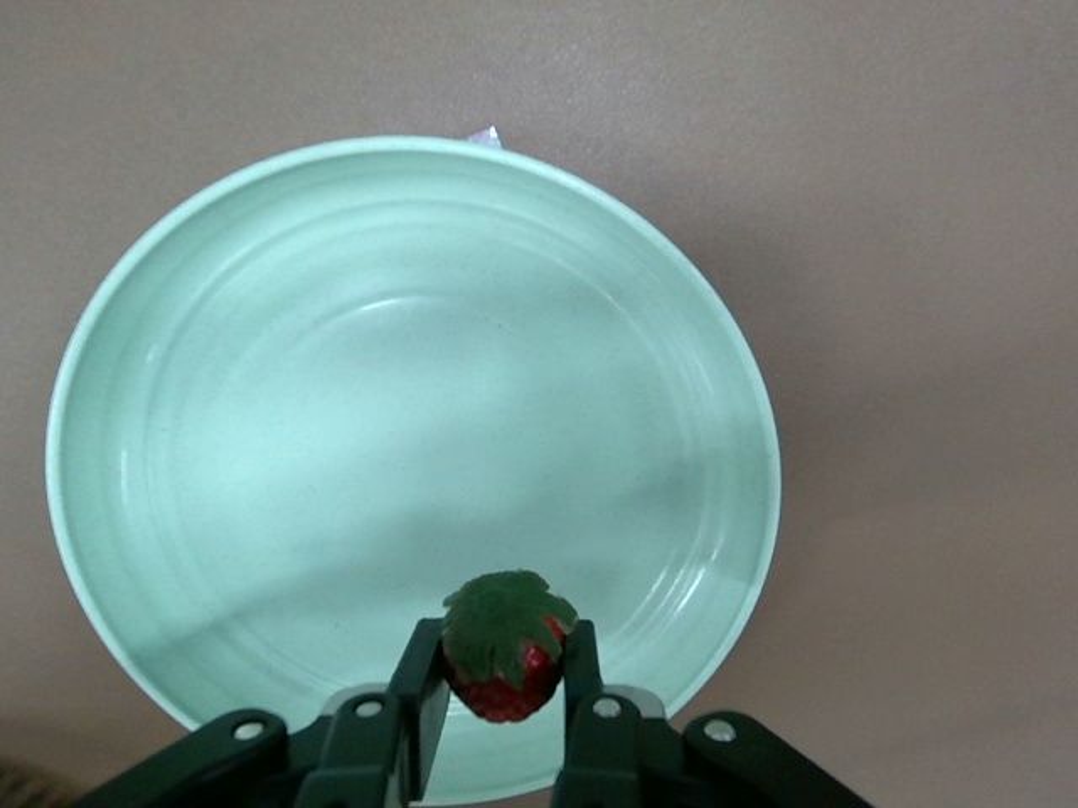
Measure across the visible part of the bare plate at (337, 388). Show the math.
Physical span ≈ 18.4 cm
Edge pixels: (46, 442), (772, 416)
Apparent span = √((772 - 46)² + (442 - 416)²) = 726 px
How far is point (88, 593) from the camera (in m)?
0.176
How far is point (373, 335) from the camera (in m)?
0.185
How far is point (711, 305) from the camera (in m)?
0.164
